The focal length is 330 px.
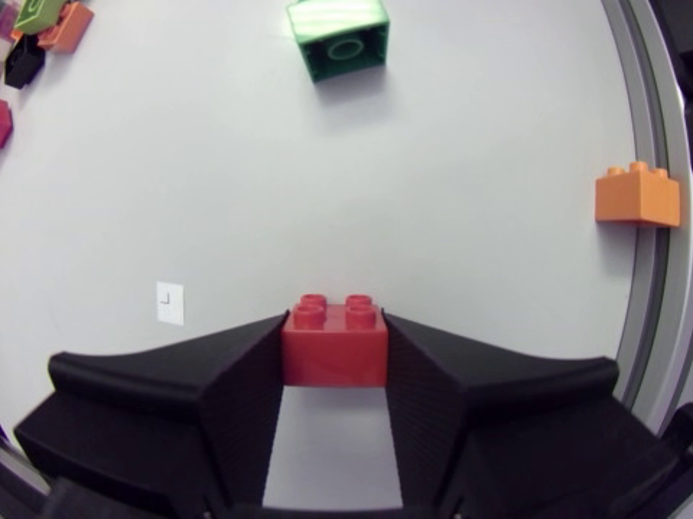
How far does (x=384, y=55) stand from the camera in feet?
0.352

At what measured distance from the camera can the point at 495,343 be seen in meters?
0.123

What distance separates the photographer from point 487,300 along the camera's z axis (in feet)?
0.400

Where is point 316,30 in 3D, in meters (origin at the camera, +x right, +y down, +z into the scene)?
(-0.009, -0.073, 0.086)

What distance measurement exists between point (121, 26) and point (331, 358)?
206mm

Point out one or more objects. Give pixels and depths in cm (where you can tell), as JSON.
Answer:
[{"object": "red brick", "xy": [335, 342], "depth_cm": 9.3}, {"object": "orange brick", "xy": [635, 198]}, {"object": "green brick", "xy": [340, 36], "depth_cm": 9.4}]

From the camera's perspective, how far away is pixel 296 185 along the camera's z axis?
0.122m

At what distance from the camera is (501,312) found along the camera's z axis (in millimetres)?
122

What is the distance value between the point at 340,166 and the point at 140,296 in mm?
108

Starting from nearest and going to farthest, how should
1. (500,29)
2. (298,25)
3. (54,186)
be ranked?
(298,25), (500,29), (54,186)

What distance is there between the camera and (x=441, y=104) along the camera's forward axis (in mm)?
116

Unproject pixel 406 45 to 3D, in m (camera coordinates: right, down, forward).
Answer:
(0.026, -0.089, 0.114)

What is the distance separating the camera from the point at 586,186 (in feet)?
0.376

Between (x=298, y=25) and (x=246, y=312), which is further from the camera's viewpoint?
(x=246, y=312)

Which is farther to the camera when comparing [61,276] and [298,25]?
[61,276]

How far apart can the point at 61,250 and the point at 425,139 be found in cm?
19.7

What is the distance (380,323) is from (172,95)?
132mm

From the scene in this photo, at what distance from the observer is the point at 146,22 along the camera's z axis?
11.8 centimetres
